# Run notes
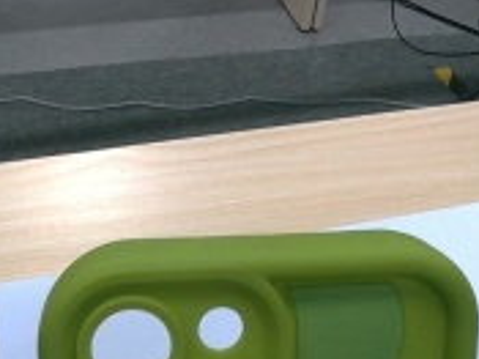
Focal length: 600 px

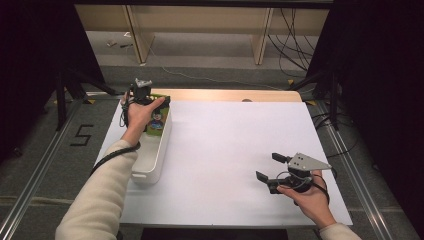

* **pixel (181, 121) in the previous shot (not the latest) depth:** 1.36 meters.
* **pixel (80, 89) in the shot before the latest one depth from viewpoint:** 1.42 meters.
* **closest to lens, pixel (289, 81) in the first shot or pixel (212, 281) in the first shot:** Pixel (212, 281) in the first shot.
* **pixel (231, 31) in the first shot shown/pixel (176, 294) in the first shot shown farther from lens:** Pixel (231, 31) in the first shot shown.
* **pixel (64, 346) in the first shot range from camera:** 0.09 meters.
